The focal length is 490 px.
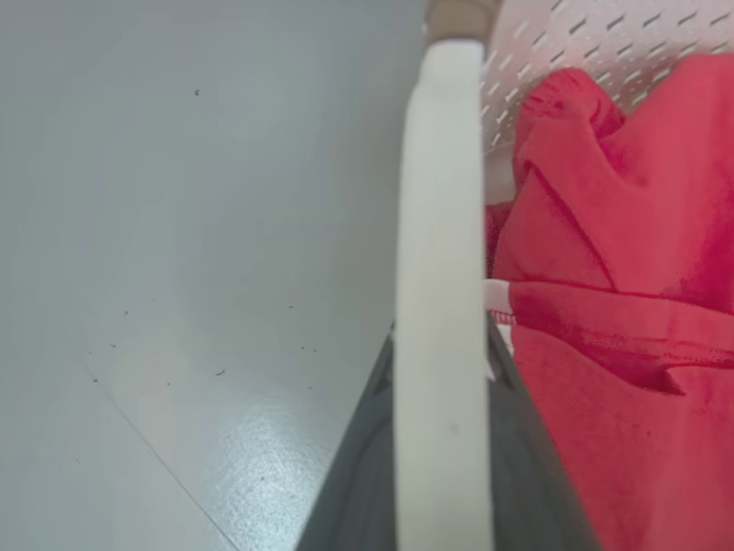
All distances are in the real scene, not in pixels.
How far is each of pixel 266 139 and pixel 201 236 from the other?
5.3 cm

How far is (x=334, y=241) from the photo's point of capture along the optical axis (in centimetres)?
23.1

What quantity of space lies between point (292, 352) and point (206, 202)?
78 mm

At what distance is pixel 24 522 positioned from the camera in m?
0.226

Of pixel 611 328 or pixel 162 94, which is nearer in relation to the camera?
pixel 611 328

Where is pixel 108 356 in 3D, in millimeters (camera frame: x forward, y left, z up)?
(229, 110, -34)

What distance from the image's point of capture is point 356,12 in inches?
9.21

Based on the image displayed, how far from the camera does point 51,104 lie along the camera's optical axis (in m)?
0.229

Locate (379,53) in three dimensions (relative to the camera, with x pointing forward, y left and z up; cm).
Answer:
(23.3, -0.6, 10.9)

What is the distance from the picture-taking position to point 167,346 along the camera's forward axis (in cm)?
23.0

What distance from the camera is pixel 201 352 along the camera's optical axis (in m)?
0.230

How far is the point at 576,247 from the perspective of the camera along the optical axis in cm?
14.3

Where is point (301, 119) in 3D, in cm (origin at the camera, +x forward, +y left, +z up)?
(23.2, 3.0, 7.4)

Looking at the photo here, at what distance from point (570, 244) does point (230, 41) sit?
0.185 metres

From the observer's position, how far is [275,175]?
0.761ft

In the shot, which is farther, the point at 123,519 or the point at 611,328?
the point at 123,519

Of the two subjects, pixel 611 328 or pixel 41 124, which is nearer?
pixel 611 328

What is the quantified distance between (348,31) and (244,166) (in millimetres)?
83

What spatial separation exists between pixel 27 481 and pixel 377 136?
21.2 centimetres

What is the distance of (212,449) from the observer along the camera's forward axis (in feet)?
0.751

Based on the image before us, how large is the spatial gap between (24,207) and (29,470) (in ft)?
0.366
